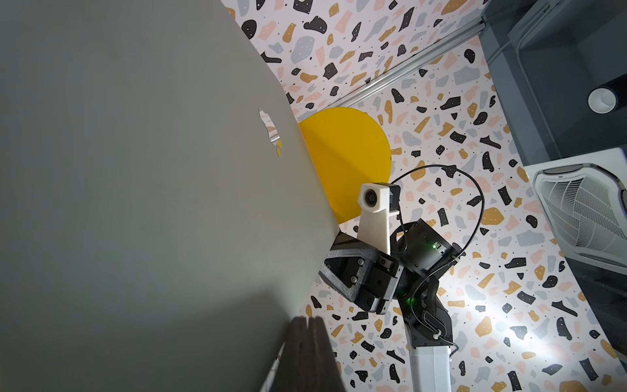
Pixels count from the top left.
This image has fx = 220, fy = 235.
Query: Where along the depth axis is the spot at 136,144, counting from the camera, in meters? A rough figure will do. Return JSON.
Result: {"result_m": 0.05}
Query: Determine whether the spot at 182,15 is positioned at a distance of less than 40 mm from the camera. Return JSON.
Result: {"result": false}
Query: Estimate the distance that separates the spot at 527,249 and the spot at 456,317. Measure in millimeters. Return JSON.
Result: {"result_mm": 281}
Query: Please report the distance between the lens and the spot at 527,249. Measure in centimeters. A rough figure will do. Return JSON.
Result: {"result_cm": 65}
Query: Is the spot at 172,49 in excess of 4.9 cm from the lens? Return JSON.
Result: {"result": true}
